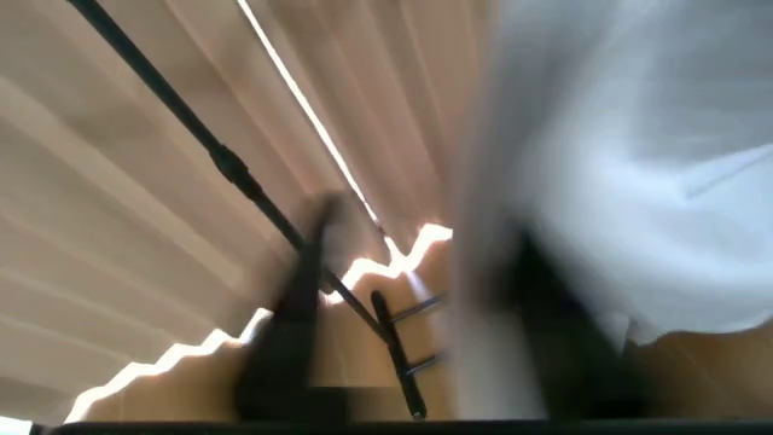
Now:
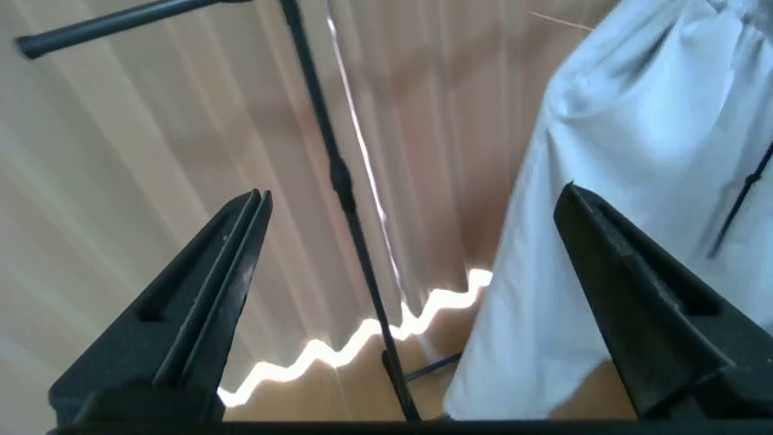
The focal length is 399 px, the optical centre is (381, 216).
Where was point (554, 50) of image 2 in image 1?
out of view
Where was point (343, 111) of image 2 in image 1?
[257, 59]
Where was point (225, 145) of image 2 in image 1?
[142, 115]
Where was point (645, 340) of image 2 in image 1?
on the gripper
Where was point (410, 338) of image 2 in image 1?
[400, 276]
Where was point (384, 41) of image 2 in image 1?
out of view
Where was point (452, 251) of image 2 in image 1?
[433, 188]
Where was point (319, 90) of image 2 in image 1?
[155, 75]
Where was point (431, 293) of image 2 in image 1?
[422, 229]
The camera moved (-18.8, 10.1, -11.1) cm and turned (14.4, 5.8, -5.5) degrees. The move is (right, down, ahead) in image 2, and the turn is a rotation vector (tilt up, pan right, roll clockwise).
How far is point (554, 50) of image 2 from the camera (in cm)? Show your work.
In image 1: out of view, so can't triangulate
Estimated depth ≈ 93.2 cm
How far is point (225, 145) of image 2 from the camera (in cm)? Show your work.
In image 1: (142, 115)
Lens distortion: small
Corrected for the turn = (142, 115) rotated by (-14.4, -5.8, 5.5) degrees = (101, 189)
Shift in x = 101 − 225 = -124 px
Pixels from centre = 101 − 381 = -280 px
Depth = (focal length × move right − pixels from centre × move ahead) ÷ shift = (399 × (-18.8) − (-280) × (-11.1)) ÷ (-124) = (-7501.2 − 3108) ÷ (-124) = -10609.2 ÷ (-124) = 85.6 cm
